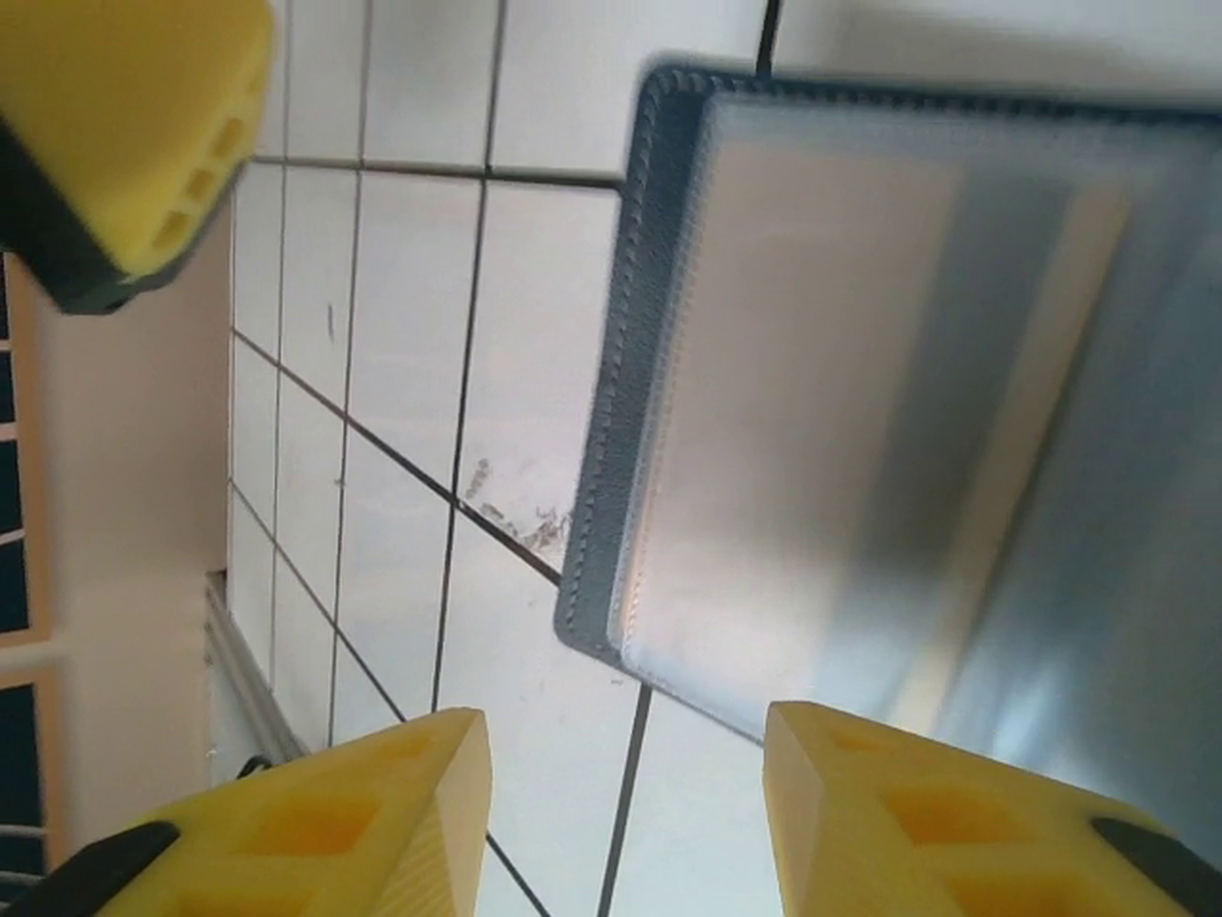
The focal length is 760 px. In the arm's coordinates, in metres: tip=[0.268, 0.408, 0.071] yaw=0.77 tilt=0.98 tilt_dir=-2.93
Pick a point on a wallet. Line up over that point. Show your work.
Wallet: at (898, 383)
Spot straight below the gripper: (821, 685)
Gap right in the picture ≈ 0.013 m
Gap up in the picture ≈ 0.045 m
Picture right, in the arm's axes = (cos(yaw), sin(yaw)) = (cos(0.77), sin(0.77)) = (0.718, 0.696)
Picture up, in the arm's axes = (-sin(yaw), cos(yaw)) = (-0.696, 0.718)
Move = gap right × picture right + gap up × picture up = 0.013 × (0.718, 0.696) + 0.045 × (-0.696, 0.718) = (-0.022, 0.041) m
Target = tip + move = (0.268, 0.408) + (-0.022, 0.041) = (0.246, 0.449) m
Length of the move = √((-0.022)² + 0.041²) = 0.047 m
Lined up before moving (within 0.02 m)? 0.047 ≥ 0.02, so no
